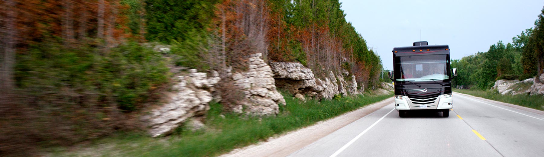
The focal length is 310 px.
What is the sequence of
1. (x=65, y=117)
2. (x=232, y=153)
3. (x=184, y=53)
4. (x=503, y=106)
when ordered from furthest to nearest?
(x=503, y=106)
(x=184, y=53)
(x=232, y=153)
(x=65, y=117)

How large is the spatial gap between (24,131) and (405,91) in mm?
13895

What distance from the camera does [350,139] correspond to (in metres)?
9.08

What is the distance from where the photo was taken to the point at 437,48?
14469mm

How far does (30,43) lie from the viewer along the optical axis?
20.4 feet

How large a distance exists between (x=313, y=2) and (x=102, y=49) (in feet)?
80.0

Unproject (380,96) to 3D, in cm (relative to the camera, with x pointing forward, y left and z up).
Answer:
(4909, -1703, -281)

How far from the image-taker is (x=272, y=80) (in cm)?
1620

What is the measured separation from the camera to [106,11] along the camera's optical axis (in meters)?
8.22

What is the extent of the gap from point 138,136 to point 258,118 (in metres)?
6.15

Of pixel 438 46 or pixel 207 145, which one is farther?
pixel 438 46

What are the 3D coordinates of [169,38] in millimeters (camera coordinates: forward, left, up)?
(12875, 4194, 1642)

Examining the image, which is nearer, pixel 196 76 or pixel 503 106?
pixel 196 76

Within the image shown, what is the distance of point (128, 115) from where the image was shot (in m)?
8.08

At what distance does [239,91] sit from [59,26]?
26.9 ft

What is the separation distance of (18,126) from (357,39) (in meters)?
50.9

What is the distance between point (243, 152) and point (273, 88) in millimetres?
8436

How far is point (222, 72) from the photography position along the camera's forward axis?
14047 mm

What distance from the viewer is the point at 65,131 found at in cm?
638

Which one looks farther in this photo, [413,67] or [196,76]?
[413,67]

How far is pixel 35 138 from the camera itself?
19.2ft

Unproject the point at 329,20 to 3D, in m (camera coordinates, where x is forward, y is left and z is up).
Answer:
(32.75, -5.97, 6.00)

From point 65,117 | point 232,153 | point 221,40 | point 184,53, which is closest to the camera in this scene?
point 65,117
